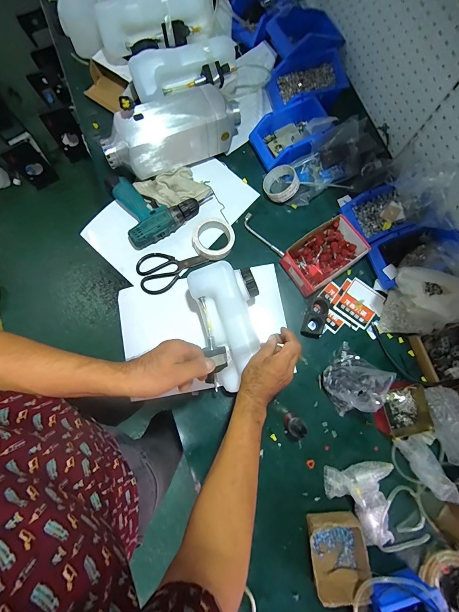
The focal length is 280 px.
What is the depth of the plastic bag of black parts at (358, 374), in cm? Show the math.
Edge pixels: (324, 368), (383, 406)
Actual size: about 14.9 cm
Size in the image = sqrt((383 - 324)^2 + (406 - 368)^2) = 70 px
Distance = focal length * actual size / size in the image = 280 * 14.9 / 70 = 59.6 cm
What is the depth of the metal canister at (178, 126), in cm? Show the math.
Edge pixels: (104, 154), (239, 110)
Actual size: about 35.6 cm
Size in the image = sqrt((239 - 104)^2 + (154 - 110)^2) = 142 px
Distance = focal length * actual size / size in the image = 280 * 35.6 / 142 = 70.2 cm
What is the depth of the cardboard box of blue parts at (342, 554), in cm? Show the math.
Edge pixels: (333, 511), (346, 606)
Actual size: about 18.9 cm
Size in the image = sqrt((346 - 333)^2 + (606 - 511)^2) = 96 px
Distance = focal length * actual size / size in the image = 280 * 18.9 / 96 = 55.1 cm
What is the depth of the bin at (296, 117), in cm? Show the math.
Edge pixels: (255, 152), (326, 113)
Actual size: about 20.6 cm
Size in the image = sqrt((326 - 255)^2 + (152 - 113)^2) = 81 px
Distance = focal length * actual size / size in the image = 280 * 20.6 / 81 = 71.2 cm
